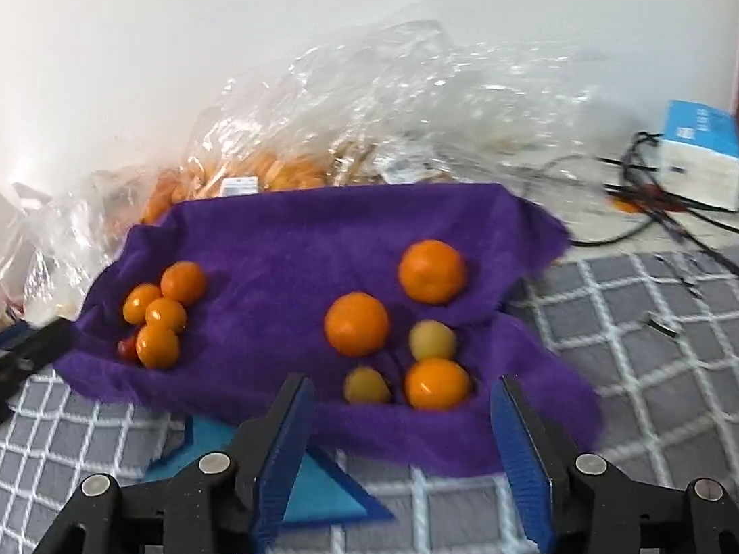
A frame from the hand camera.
will need to grip the large orange near (x=429, y=270), how wide is it
Give it in mm. Answer: 44 mm
Report the depth value at the large orange near (x=429, y=270). Give it in mm. Answer: 263 mm
